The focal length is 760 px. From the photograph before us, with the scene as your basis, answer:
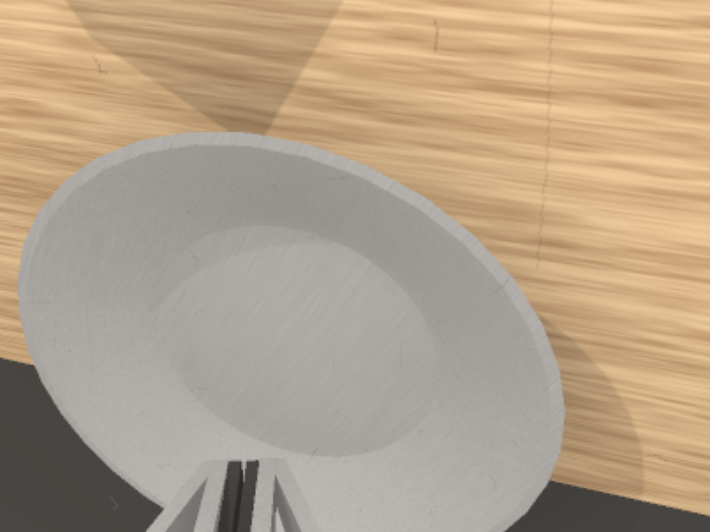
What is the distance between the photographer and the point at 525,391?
183 millimetres

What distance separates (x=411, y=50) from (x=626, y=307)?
0.079 m

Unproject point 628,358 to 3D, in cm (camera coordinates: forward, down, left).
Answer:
(19.3, 2.3, -6.8)

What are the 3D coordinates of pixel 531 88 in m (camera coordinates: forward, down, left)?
(0.162, -0.036, -0.036)

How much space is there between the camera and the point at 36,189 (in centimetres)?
21.1

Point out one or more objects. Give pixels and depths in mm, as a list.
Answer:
- plate (293, 340): 212 mm

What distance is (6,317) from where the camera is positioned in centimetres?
24.4

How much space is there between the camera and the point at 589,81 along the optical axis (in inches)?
6.24

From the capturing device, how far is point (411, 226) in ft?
0.547

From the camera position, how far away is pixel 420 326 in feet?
0.651

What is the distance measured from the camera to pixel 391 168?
18.0 centimetres

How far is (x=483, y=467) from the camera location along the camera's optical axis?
0.675 feet
